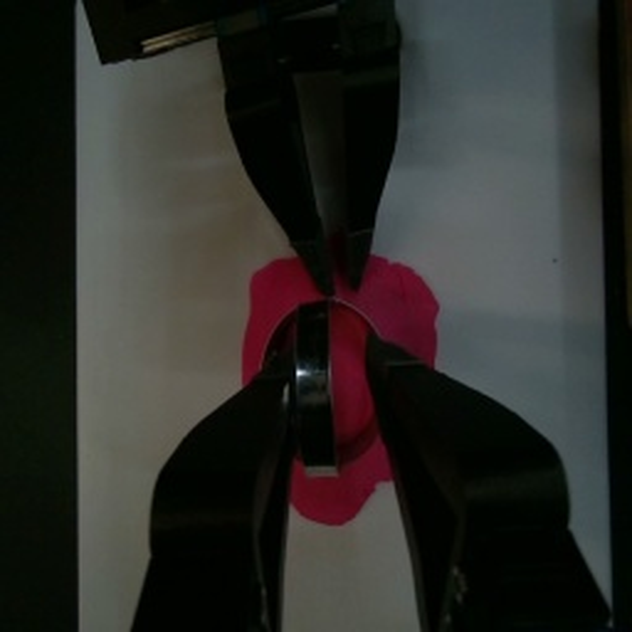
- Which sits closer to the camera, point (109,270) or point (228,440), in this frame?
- It's point (228,440).
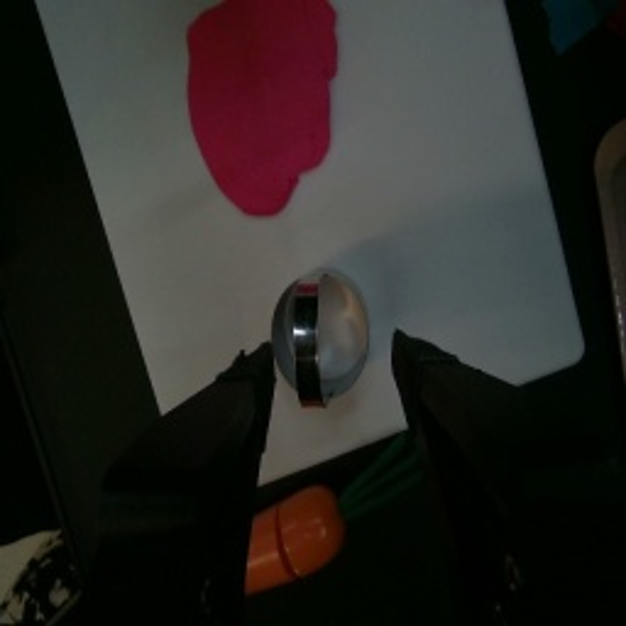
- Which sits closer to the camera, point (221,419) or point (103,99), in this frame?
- It's point (221,419).
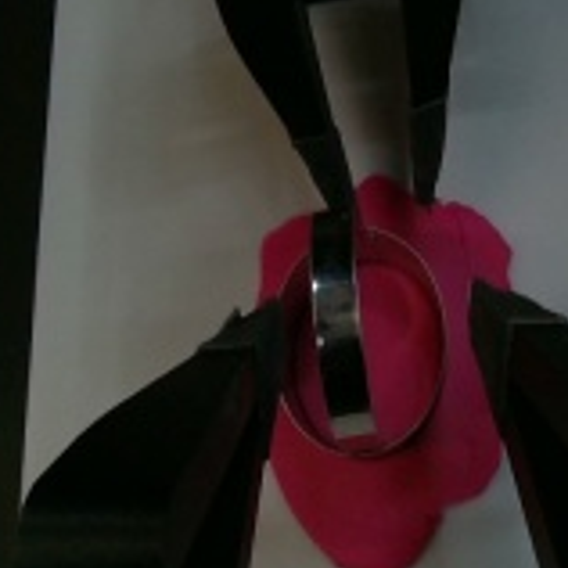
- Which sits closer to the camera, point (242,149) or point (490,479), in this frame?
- It's point (490,479).
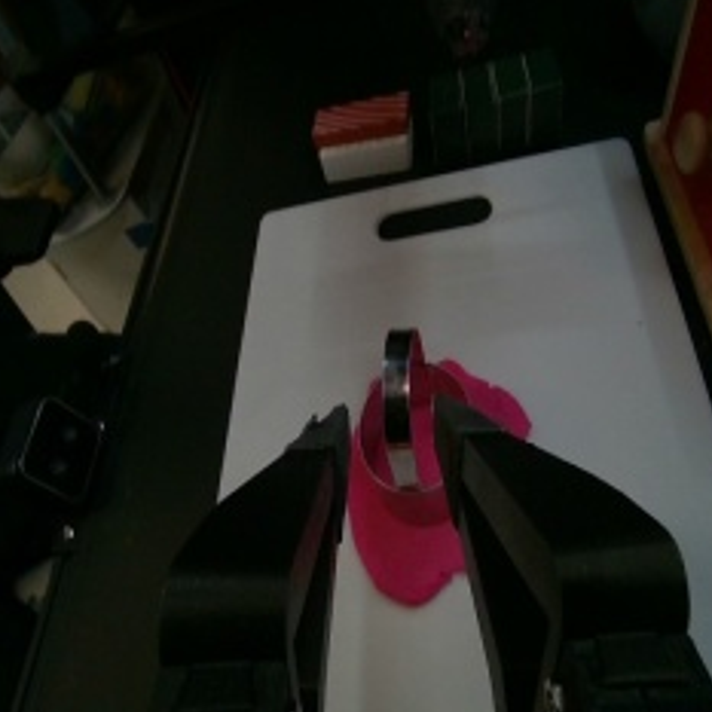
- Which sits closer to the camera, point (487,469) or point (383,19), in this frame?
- It's point (487,469).
